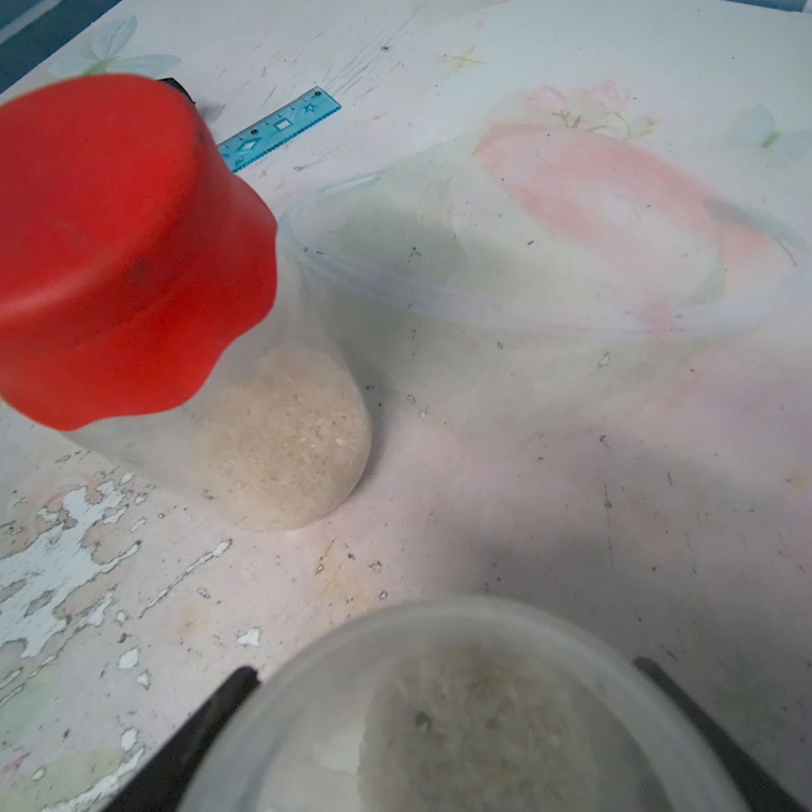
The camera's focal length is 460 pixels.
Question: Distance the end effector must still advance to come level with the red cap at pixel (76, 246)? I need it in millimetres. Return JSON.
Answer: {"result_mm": 19}

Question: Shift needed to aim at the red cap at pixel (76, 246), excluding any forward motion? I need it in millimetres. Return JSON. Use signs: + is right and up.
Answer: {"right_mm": -62, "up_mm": 78}

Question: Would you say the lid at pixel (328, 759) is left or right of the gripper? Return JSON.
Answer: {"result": "left"}

